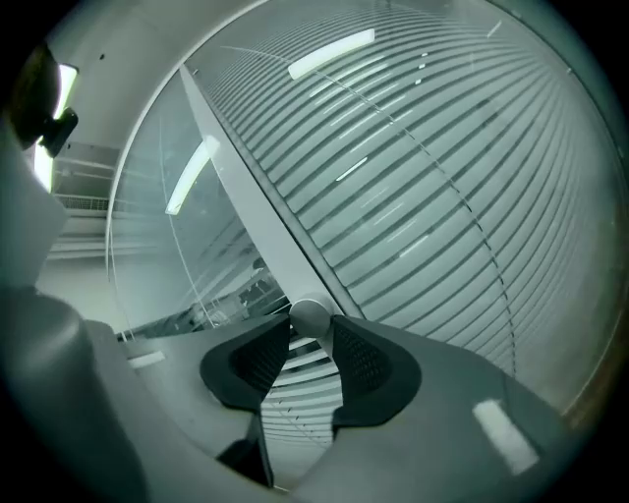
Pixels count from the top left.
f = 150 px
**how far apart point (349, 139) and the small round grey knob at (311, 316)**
161mm

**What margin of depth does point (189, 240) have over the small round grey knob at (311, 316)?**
79mm

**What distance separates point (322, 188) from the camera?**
129mm

